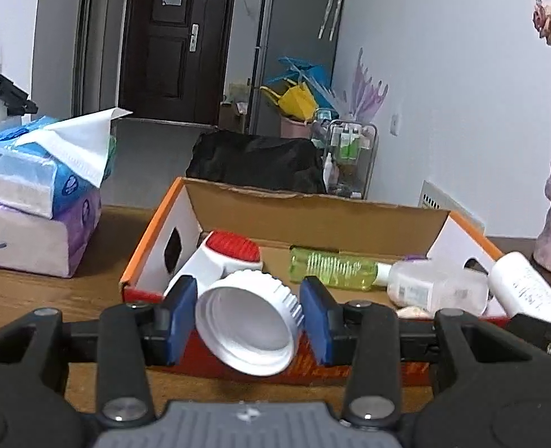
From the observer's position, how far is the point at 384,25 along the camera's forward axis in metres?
2.011

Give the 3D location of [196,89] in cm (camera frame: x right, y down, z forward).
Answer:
(-89.5, -151.7, 456.3)

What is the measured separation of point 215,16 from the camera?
4.266 m

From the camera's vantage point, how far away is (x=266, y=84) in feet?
9.256

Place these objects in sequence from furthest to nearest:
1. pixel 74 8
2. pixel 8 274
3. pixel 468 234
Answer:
1. pixel 74 8
2. pixel 468 234
3. pixel 8 274

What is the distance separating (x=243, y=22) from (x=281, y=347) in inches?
188.34

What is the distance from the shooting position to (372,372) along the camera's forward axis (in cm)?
7.6

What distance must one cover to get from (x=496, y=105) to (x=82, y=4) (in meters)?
3.378

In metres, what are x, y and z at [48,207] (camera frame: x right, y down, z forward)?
(-0.199, -0.011, 0.334)

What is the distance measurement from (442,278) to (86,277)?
335 mm

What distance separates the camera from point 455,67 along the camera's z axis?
53.59 inches

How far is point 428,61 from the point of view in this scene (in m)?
1.563

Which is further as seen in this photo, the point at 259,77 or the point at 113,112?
the point at 259,77

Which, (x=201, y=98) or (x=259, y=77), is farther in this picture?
(x=201, y=98)

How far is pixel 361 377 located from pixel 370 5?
2561mm

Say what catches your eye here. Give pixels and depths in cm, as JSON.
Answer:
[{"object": "white ribbed screw cap", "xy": [250, 323], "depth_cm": 15.8}, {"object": "orange cardboard box", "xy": [320, 210], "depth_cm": 49.2}, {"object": "green bottle", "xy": [332, 266], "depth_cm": 42.4}]

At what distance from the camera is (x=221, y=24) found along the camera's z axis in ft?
14.149

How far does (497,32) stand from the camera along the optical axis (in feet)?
3.595
